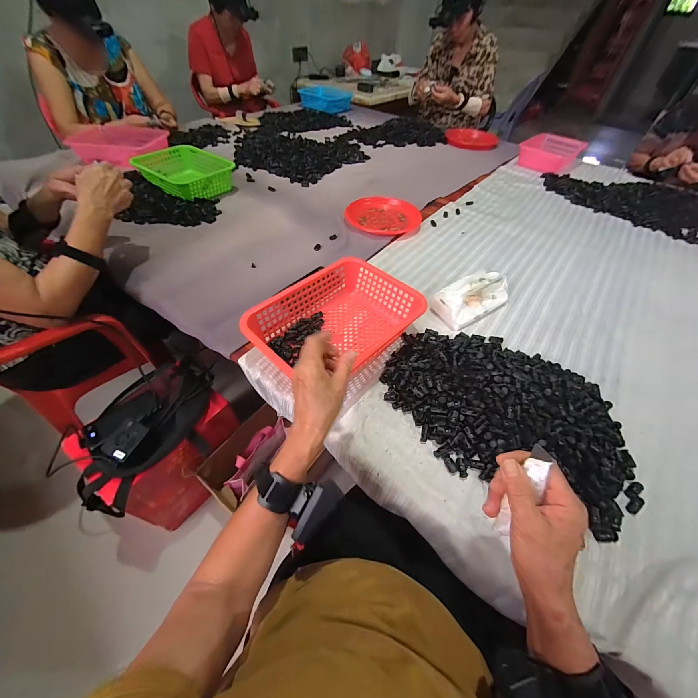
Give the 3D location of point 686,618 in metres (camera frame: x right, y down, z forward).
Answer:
(0.400, 0.319, 0.354)

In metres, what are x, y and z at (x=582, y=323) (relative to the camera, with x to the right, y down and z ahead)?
(0.497, -0.053, 0.638)

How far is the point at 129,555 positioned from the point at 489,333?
1029 millimetres

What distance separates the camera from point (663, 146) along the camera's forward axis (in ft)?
3.921

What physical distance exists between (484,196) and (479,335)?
0.699 m

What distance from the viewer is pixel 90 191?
0.583 metres

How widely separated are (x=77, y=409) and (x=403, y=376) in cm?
82.7

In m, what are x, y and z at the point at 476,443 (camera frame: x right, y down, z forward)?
(0.191, 0.142, 0.448)

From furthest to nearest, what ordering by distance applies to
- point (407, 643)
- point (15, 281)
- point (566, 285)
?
point (566, 285), point (15, 281), point (407, 643)

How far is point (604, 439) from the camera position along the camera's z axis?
45.9 cm

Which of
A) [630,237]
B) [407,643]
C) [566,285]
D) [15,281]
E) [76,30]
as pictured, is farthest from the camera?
[76,30]

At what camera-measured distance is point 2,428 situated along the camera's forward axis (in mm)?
897

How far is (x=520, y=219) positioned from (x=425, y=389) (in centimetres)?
75.1

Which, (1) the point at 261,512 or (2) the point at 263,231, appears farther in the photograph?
(2) the point at 263,231

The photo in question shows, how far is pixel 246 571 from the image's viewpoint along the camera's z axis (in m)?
0.305

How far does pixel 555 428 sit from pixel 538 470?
0.706ft

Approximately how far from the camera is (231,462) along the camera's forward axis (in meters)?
0.821

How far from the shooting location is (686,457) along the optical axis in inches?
18.67

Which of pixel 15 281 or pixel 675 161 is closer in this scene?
pixel 15 281

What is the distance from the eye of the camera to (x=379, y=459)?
450 millimetres

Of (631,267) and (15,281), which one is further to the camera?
(631,267)

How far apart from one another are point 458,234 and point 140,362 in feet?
3.010

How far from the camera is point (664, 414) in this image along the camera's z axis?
518mm
